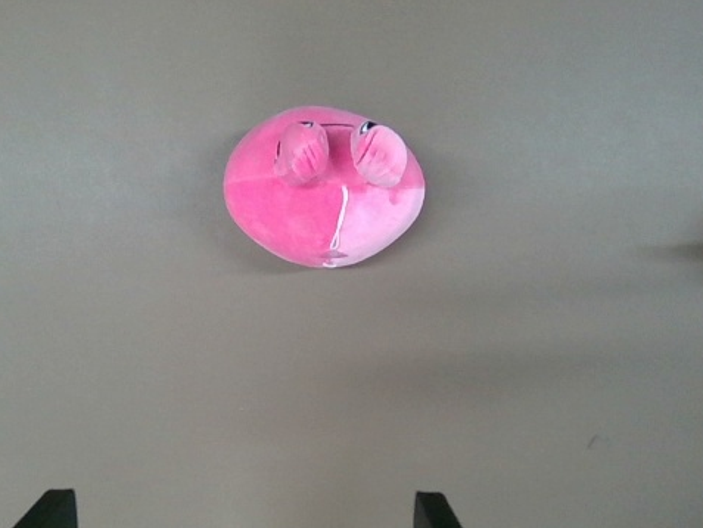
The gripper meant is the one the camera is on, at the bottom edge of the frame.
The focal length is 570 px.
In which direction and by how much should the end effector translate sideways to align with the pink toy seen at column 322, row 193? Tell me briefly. 4.4 cm right, more or less.
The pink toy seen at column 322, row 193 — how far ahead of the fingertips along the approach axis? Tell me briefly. About 33.8 cm, forward only.
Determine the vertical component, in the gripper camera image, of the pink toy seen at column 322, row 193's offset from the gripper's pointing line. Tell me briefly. Looks like 13.2 cm up.
